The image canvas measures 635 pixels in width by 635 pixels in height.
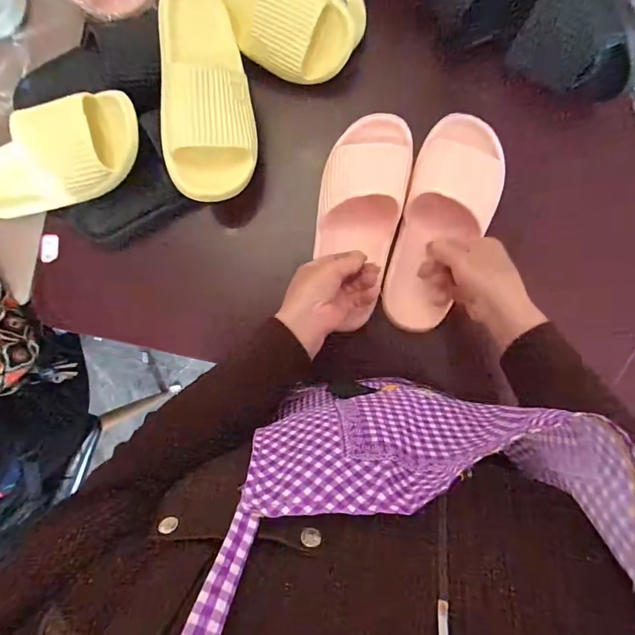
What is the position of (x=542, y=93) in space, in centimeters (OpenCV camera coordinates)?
(25.9, -25.8, 48.5)

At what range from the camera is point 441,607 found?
16.1 cm

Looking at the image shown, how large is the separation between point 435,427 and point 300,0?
0.466 meters

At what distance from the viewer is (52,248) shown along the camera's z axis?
56.1 centimetres

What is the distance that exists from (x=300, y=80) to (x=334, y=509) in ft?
1.654

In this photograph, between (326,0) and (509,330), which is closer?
(509,330)

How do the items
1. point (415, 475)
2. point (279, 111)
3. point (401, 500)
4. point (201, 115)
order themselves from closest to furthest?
1. point (401, 500)
2. point (415, 475)
3. point (201, 115)
4. point (279, 111)

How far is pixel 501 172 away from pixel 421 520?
1.469 ft

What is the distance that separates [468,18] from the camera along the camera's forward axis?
18.56 inches

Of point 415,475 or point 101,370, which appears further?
point 101,370

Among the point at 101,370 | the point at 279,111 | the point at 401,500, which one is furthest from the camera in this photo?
the point at 101,370

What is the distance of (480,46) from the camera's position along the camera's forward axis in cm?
48.2

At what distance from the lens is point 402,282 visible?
0.502m

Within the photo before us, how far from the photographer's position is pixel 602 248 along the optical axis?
0.517m

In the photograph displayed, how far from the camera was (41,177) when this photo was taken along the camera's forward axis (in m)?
0.486

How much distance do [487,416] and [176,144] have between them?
402 mm

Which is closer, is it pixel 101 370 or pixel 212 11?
pixel 212 11

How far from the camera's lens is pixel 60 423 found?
88.2cm

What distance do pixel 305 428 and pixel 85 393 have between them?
83.4cm

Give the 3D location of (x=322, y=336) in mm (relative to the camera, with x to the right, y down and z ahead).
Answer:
(5, 19, 430)

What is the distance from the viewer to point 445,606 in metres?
0.161

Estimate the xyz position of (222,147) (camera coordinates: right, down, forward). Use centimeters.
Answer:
(-10.8, -19.4, 47.2)

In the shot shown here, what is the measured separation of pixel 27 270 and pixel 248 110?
0.375 meters
